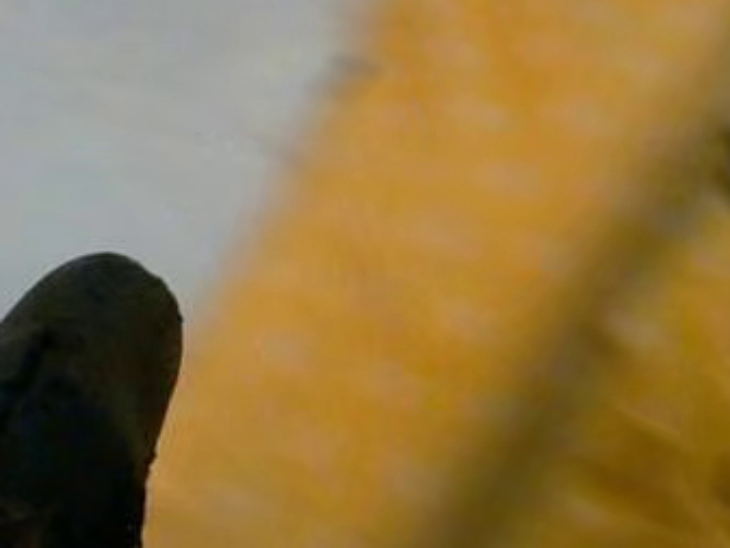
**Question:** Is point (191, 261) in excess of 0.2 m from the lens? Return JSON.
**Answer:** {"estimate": true}

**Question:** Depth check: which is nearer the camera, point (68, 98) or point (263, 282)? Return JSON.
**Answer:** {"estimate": "point (263, 282)"}

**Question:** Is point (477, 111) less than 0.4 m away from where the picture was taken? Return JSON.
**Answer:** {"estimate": true}

